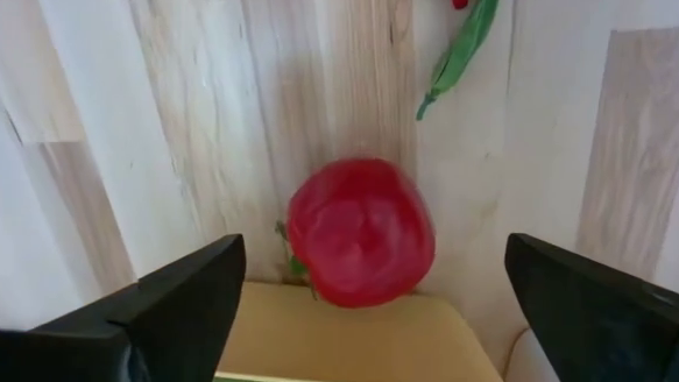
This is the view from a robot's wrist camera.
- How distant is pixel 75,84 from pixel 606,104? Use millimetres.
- about 266 mm
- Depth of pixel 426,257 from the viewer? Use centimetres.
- about 16.7 cm
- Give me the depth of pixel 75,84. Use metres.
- about 0.193 m
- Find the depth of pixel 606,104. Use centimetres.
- about 17.9 cm
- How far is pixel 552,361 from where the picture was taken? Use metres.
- about 0.088 m
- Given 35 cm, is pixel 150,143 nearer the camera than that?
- yes
